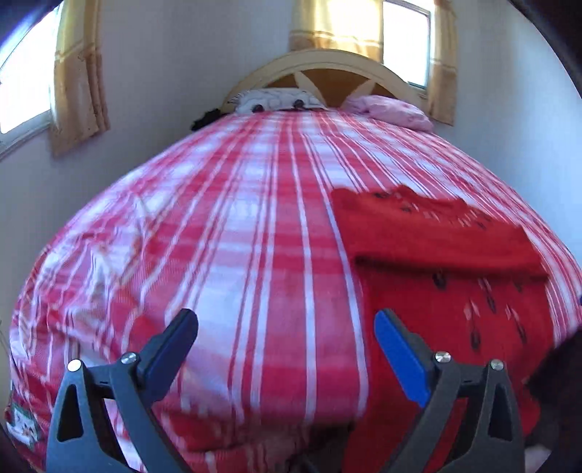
front-most of the small red knit sweater @ column 447, row 269, the wooden headboard @ column 327, row 69:
The small red knit sweater.
the white patterned pillow @ column 278, row 100 z distance from camera:
118.5cm.
sensor-to-plaid bedspread @ column 236, row 237 distance:
26.8cm.
line length the white patterned pillow @ column 278, row 100 to the pink pillow @ column 393, row 111:
75.5cm.
the pink pillow @ column 393, row 111 distance from viewpoint:
113.8cm.
